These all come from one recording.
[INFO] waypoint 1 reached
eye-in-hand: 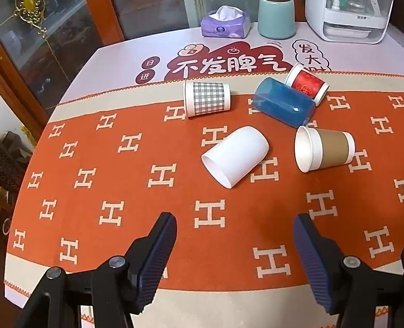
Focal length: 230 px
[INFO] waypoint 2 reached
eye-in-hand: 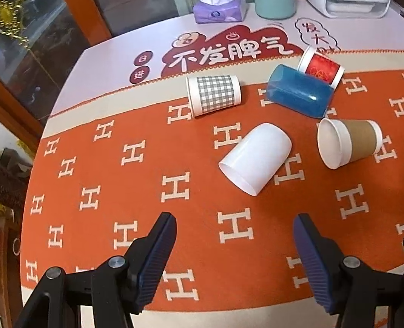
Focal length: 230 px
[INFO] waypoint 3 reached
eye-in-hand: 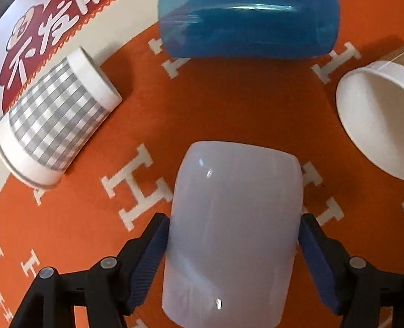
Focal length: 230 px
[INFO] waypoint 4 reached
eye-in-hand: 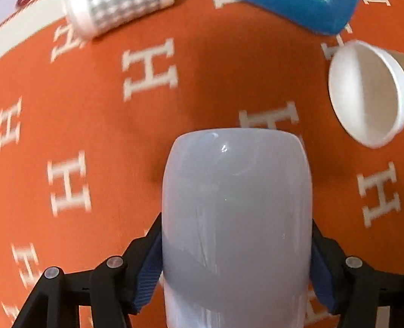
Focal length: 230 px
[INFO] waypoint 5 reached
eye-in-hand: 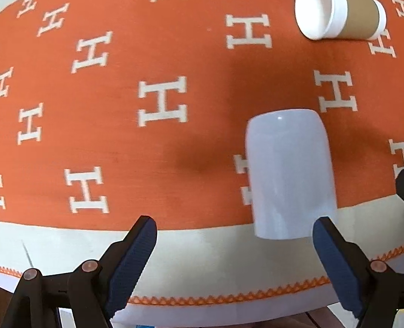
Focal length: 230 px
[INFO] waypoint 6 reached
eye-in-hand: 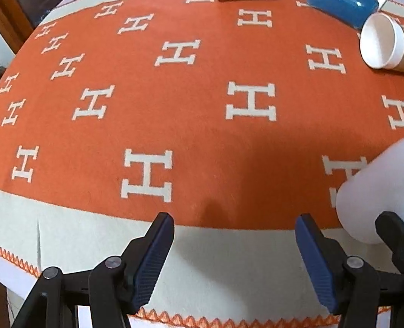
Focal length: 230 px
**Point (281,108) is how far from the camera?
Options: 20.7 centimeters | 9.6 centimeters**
20.7 centimeters

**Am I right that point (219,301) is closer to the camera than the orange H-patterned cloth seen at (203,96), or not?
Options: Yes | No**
Yes

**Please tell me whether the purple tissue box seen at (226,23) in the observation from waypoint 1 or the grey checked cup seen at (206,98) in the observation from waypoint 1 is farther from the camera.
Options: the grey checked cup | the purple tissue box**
the purple tissue box

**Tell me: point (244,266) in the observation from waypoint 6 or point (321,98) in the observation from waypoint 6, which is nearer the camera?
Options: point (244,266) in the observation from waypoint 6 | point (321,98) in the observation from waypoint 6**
point (244,266) in the observation from waypoint 6

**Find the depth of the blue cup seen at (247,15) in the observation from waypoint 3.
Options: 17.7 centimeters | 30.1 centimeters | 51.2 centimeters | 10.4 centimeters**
10.4 centimeters

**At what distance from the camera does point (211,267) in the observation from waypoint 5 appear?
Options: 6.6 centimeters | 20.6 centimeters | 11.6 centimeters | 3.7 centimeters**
20.6 centimeters

